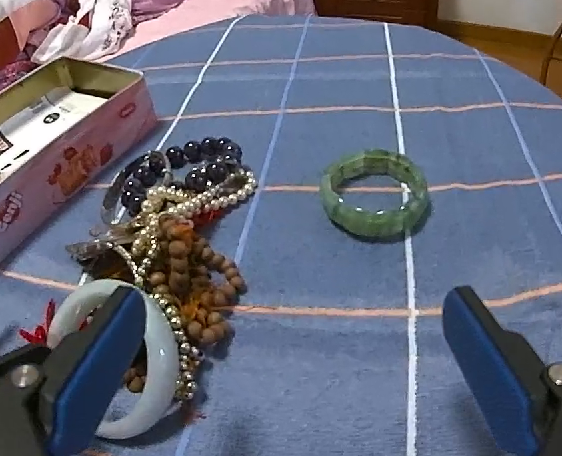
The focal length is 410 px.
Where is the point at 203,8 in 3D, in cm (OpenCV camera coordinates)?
(-23.0, -63.2, 104.9)

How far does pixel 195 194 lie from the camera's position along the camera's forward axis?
0.234 metres

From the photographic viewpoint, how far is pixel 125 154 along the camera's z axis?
1.017 ft

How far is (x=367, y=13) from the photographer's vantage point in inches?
57.13

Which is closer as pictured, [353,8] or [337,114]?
[337,114]

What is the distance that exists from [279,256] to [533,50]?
80.86 inches

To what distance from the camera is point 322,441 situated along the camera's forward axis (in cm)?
14.8

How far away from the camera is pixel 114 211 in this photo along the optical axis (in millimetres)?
262

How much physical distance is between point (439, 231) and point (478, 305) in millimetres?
125

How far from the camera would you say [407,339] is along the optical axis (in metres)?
0.175

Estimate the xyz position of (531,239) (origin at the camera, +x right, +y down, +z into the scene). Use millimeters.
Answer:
(136, 10, 193)

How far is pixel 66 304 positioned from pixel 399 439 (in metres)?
0.158

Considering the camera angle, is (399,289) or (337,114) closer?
(399,289)

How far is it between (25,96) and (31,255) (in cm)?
20.5

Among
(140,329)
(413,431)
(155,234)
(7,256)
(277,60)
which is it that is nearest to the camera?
(140,329)

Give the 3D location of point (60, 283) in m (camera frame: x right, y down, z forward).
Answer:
(-0.133, 0.037, 0.222)

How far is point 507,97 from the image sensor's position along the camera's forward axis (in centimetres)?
28.4

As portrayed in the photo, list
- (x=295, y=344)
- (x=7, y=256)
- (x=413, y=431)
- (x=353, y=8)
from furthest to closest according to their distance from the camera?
(x=353, y=8)
(x=7, y=256)
(x=295, y=344)
(x=413, y=431)

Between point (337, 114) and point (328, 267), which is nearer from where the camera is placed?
point (328, 267)

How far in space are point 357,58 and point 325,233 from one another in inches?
8.42

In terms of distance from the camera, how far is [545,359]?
0.147 meters

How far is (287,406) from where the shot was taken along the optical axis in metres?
0.162

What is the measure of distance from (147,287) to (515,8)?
2107mm
